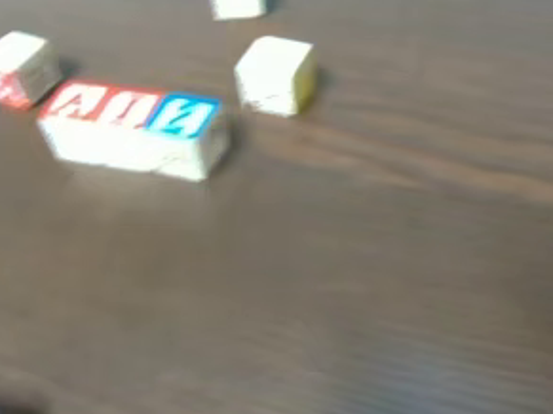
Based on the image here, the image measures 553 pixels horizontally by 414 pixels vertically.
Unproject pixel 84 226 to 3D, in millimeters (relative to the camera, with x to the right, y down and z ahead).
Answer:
(-96, 10, 312)

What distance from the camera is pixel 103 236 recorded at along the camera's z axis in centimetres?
30.6

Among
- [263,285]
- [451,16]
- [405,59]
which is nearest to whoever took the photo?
[263,285]

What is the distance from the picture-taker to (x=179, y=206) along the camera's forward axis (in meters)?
0.314

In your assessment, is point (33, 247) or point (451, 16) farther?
point (451, 16)

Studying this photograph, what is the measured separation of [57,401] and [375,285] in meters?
0.141

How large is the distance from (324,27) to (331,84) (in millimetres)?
59

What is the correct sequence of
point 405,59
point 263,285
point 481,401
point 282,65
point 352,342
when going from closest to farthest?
point 481,401, point 352,342, point 263,285, point 282,65, point 405,59

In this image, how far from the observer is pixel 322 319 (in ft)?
0.863

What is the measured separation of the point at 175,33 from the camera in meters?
0.418

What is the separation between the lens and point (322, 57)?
38.4 cm

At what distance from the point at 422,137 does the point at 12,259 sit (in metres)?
0.218

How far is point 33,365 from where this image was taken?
263mm

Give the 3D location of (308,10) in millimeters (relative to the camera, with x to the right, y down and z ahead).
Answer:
(22, -133, 420)

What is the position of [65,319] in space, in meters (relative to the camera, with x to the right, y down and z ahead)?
(-0.094, 0.051, 0.276)

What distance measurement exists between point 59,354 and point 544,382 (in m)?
0.200

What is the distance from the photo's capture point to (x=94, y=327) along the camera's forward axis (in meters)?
0.272

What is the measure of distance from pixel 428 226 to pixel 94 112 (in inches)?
7.02

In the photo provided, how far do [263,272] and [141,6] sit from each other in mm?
253

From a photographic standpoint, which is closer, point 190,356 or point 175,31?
point 190,356

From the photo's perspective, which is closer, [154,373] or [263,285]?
[154,373]

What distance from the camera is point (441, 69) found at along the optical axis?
36.5 cm

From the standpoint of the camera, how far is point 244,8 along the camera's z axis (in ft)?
1.356
